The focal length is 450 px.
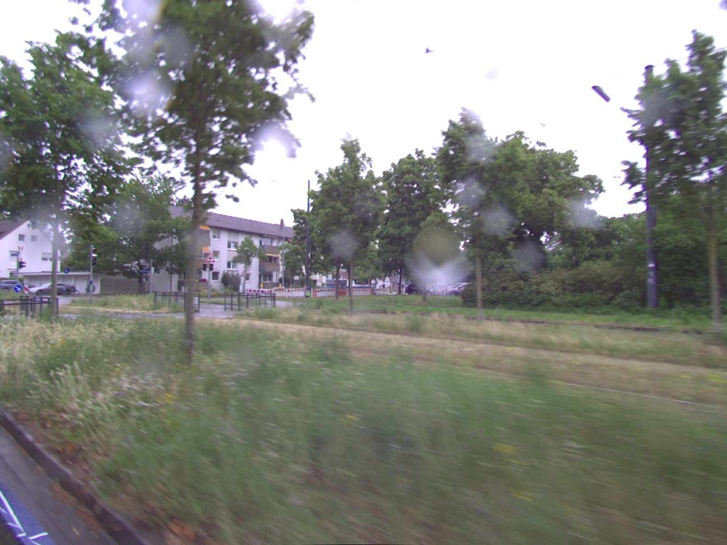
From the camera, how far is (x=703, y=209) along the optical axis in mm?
10349

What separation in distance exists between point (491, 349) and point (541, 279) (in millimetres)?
15994

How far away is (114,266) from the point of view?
1927 inches

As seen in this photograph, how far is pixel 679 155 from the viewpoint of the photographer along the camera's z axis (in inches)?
411

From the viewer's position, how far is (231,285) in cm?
6026

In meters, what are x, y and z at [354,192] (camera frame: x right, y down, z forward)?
(-0.36, -2.98, 17.44)

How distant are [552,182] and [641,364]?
20033 millimetres

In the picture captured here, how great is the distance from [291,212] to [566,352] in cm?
3575

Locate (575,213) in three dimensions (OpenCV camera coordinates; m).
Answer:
(11.92, -3.22, 25.49)

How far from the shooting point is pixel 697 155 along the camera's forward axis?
10251 millimetres

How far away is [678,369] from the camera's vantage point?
8233 mm

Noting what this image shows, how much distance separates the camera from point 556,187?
2639 centimetres

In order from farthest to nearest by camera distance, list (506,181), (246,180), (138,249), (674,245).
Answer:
(138,249)
(674,245)
(506,181)
(246,180)

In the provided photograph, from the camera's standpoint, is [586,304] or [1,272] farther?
[1,272]

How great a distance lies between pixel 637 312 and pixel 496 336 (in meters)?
12.7

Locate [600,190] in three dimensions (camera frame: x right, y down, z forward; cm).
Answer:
(1466, -495, 2811)

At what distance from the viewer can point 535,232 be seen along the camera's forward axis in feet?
86.3

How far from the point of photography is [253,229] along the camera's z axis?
228 feet

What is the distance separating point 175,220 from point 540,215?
1506 inches

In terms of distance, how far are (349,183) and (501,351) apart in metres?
9.81

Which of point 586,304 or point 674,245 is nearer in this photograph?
point 674,245

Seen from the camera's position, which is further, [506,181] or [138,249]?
[138,249]

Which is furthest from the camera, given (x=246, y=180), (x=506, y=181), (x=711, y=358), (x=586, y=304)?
(x=586, y=304)
